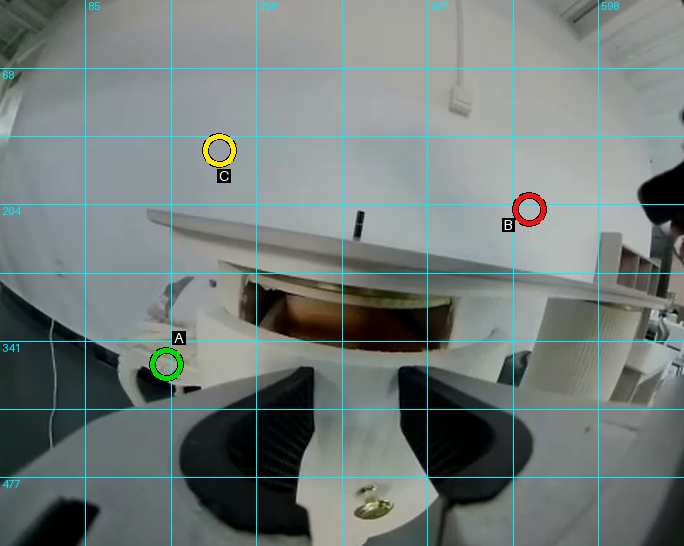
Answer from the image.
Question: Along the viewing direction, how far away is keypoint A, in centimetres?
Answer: 47.8 cm

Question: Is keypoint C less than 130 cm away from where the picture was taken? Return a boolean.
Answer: true

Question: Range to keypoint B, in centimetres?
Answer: 71.5 cm

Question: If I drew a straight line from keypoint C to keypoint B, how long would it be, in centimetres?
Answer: 119.2 cm

